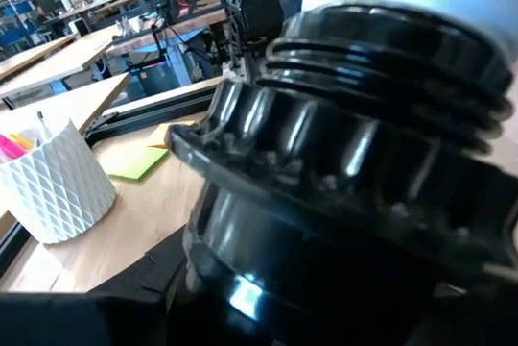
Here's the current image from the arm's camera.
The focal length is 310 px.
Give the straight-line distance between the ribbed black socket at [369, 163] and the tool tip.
5.8 centimetres.
